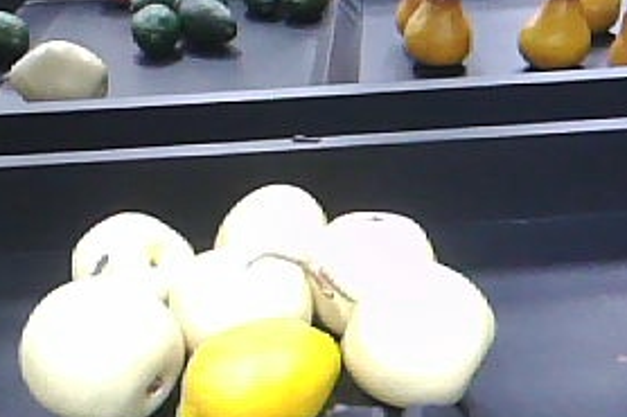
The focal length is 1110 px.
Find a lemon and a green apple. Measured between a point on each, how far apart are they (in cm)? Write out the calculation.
Lemon: pixel (258, 382), depth ≈ 57.8 cm
Green apple: pixel (102, 345), depth ≈ 59.0 cm
Offset across the image ≈ 8.5 cm
Depth offset = 59.0 - 57.8 = 1.2 cm
Straight-line distance = √(offset across the image² + depth offset²) = √(8.5² + 1.2²) = 8.6 cm
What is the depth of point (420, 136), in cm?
83.9
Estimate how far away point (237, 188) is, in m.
0.83
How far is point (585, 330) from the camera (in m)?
0.70
